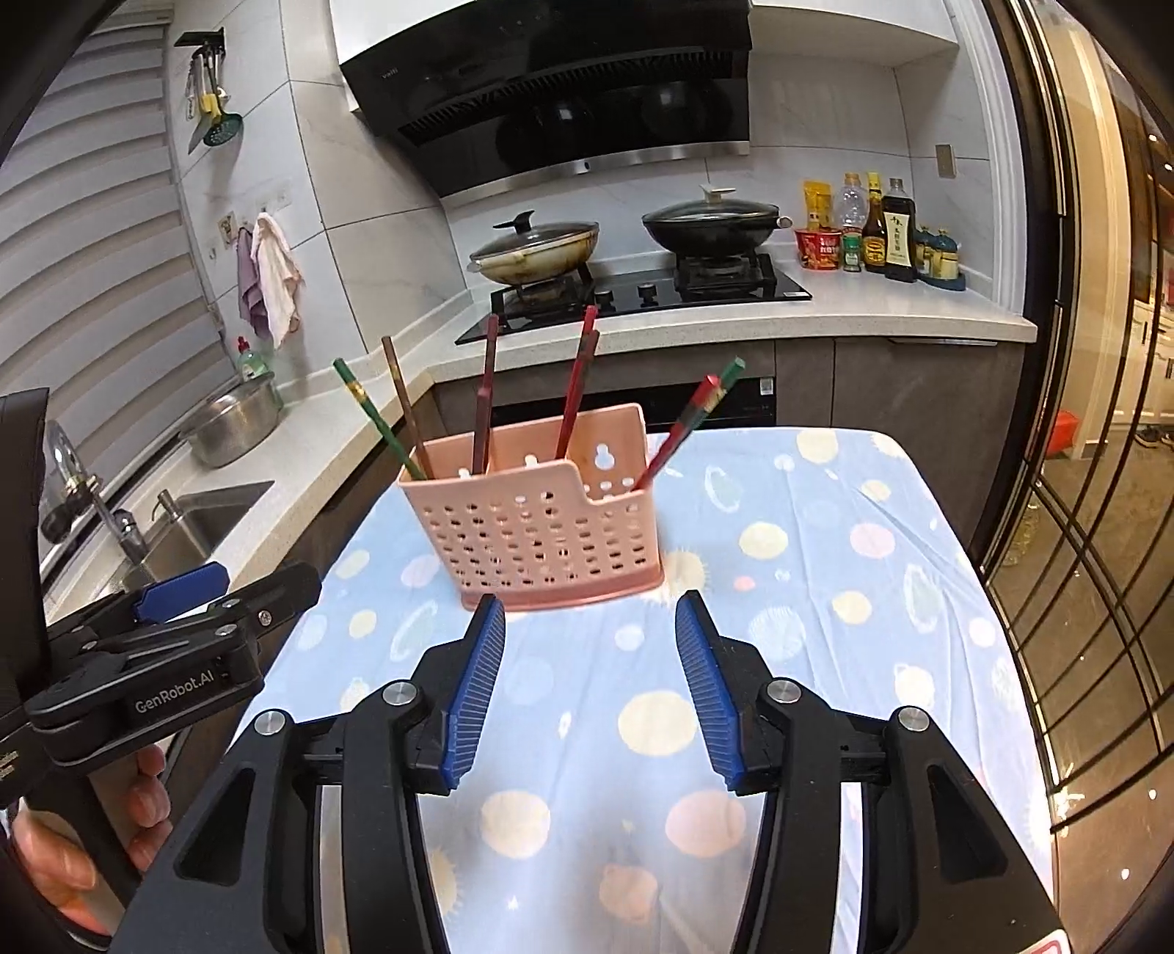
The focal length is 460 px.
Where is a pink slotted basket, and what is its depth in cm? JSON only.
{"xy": [540, 531], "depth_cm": 33.4}
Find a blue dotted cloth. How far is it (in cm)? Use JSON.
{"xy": [593, 829], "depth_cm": 22.7}
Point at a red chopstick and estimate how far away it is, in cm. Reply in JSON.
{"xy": [491, 329], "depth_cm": 32.5}
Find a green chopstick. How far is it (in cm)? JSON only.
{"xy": [356, 389], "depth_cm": 30.1}
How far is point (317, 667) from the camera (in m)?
0.363
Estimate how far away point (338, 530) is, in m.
0.611
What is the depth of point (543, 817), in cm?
23.9
